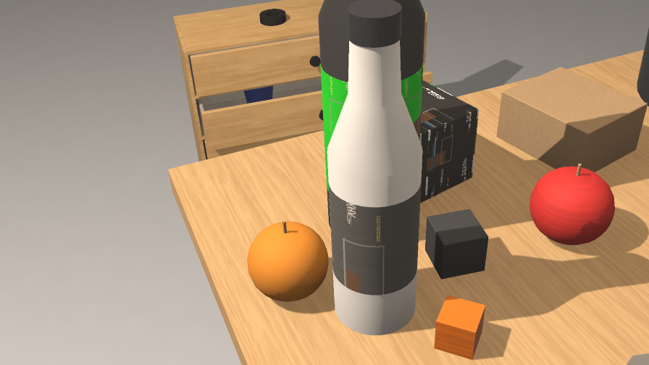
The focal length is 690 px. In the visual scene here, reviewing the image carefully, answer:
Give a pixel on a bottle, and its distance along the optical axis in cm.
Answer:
[374, 179], 41.2 cm

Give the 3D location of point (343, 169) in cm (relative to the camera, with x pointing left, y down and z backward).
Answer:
(-1.2, -0.8, -41.7)

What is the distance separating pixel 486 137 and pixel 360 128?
32.6 centimetres

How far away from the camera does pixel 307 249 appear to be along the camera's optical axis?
0.493m

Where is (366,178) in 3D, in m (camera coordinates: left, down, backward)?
(-0.025, -0.002, -0.412)

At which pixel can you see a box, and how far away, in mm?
(570, 120), 617 mm

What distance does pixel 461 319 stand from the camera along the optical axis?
46.3 centimetres

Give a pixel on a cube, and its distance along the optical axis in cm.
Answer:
(459, 326), 45.8 cm

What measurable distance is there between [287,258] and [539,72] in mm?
2476

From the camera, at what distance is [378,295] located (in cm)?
46.7

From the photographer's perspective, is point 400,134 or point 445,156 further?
point 445,156

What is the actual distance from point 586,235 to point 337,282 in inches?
7.89

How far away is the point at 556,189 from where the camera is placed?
0.532 metres

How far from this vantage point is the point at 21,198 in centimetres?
219.0

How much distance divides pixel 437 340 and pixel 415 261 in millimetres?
56

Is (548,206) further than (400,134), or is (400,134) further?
(548,206)

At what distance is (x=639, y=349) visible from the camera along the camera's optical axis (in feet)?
1.541

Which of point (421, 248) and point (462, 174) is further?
point (462, 174)

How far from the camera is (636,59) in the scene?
0.824 meters

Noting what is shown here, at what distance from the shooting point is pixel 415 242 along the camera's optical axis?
460mm
